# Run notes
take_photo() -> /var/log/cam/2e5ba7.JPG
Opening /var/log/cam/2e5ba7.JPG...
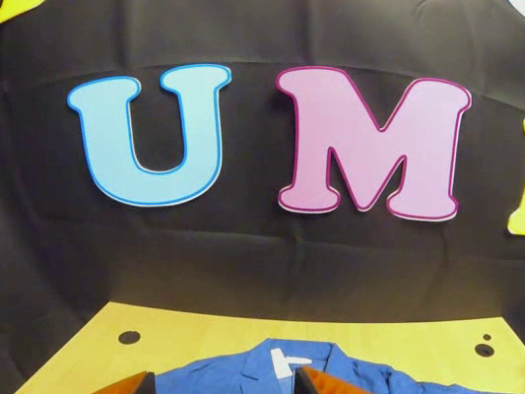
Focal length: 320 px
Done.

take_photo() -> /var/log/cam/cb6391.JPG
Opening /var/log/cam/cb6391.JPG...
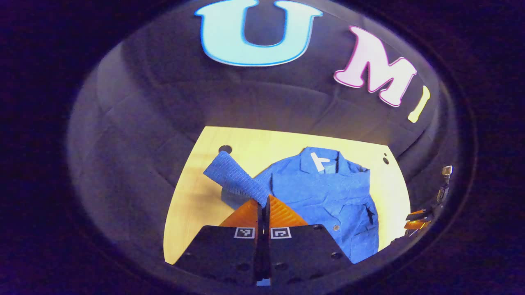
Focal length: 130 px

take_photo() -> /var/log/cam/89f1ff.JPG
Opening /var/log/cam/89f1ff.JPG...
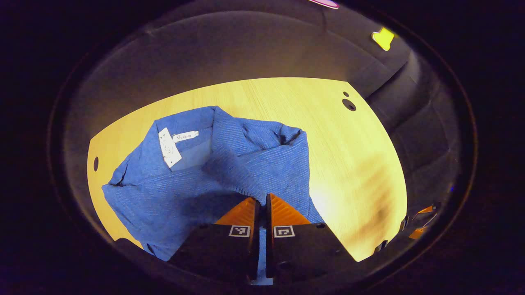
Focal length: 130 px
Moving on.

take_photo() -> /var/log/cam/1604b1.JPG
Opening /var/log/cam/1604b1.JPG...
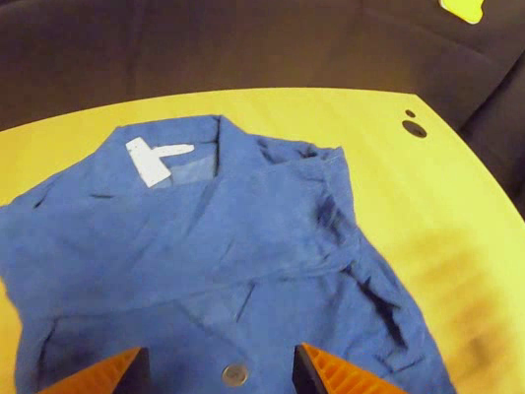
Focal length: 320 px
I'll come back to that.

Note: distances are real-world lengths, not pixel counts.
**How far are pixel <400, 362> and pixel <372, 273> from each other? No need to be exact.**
10 cm.

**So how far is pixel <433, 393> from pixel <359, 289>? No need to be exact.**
14 cm.

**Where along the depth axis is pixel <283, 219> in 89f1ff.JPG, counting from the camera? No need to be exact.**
9 cm.

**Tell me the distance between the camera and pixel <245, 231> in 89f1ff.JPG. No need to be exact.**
7 cm.

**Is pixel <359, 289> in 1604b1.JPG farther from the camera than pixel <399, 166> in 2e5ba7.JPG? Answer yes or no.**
No.

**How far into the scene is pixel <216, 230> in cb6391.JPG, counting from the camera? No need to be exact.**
7 cm.

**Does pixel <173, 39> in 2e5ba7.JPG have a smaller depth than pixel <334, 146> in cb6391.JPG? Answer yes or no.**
Yes.

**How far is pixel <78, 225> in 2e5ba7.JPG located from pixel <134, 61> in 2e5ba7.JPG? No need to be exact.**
43 cm.

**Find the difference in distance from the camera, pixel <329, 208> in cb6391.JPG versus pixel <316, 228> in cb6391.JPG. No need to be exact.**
31 cm.

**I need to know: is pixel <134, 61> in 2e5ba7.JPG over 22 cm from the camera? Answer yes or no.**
Yes.

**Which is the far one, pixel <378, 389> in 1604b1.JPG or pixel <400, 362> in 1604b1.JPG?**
Pixel <400, 362> in 1604b1.JPG.

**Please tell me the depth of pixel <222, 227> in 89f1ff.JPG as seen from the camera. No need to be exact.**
7 cm.

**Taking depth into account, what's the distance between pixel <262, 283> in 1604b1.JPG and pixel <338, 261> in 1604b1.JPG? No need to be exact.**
7 cm.

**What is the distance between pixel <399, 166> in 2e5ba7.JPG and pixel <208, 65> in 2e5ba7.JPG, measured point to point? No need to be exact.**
38 cm.

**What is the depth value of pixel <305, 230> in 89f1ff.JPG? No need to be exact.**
7 cm.

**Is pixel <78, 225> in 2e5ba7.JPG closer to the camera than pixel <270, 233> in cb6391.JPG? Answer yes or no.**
No.

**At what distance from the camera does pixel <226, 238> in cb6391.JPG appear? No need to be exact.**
6 cm.

